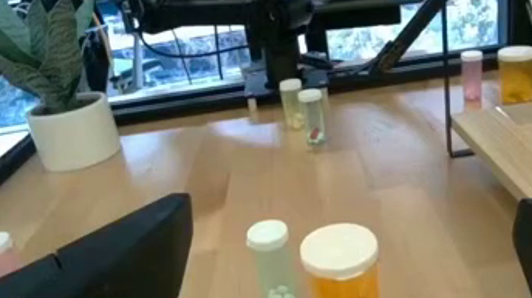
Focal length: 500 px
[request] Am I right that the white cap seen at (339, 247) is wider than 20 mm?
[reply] Yes
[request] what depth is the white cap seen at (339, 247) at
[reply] 295 mm
